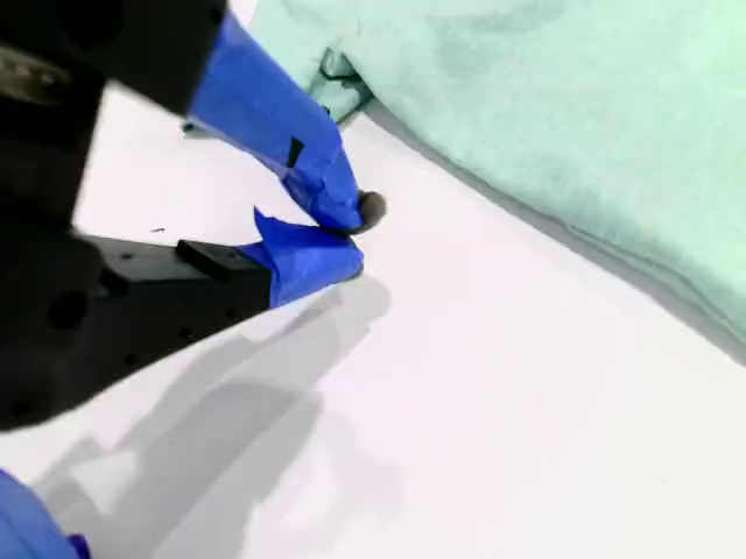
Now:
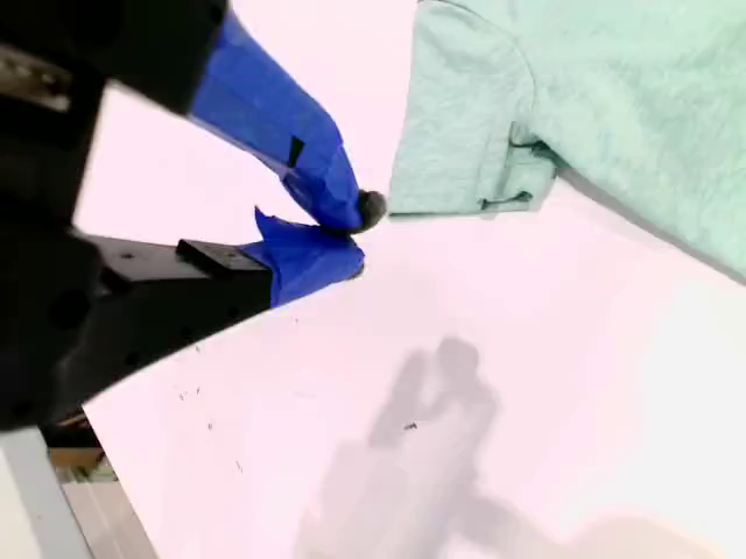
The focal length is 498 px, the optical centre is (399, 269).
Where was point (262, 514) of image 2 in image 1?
out of view
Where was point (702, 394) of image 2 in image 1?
[437, 230]
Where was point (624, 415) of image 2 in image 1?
[376, 242]
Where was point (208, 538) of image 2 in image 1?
out of view
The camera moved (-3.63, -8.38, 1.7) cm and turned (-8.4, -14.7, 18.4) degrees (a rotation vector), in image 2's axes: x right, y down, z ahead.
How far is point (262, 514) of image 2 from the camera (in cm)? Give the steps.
In image 1: out of view, so can't triangulate
Depth by eye: about 21.0 cm
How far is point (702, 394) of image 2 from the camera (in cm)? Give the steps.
In image 1: (437, 230)
Lens distortion: too large to triangulate
Depth by eye: about 13.6 cm
